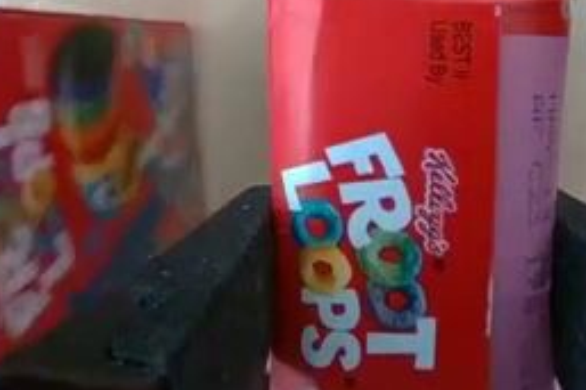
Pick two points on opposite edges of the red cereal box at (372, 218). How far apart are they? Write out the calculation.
Actual size ~ 3.5 cm
Edges: (273, 218), (551, 220)
Apparent size = sqrt((551 - 273)**2 + (220 - 218)**2) = 278 px
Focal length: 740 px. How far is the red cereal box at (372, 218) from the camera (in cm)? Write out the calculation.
Distance = focal length * actual size / apparent size = 740 * 3.5 / 278 = 9.3 cm
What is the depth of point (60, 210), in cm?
15.9
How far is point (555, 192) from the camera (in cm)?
9.6
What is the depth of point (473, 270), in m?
0.089
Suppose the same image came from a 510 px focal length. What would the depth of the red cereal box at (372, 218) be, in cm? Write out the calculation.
Distance = focal length * actual size / apparent size = 510 * 3.5 / 278 = 6.4 cm
